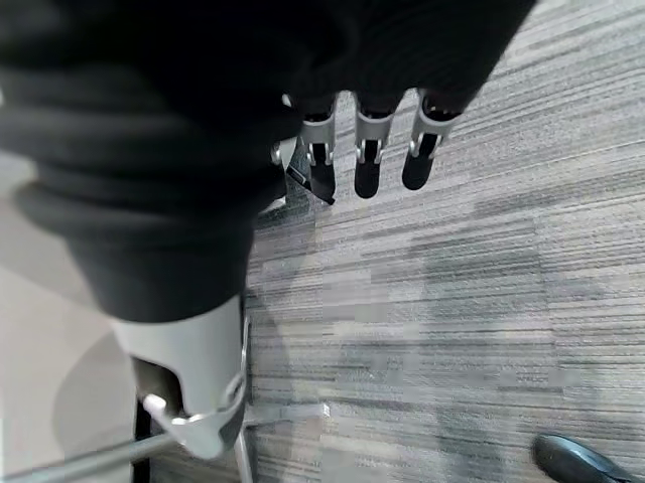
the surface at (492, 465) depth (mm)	517
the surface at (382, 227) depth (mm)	689
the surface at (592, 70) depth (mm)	558
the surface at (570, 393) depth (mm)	489
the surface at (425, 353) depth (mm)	600
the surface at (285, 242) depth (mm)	806
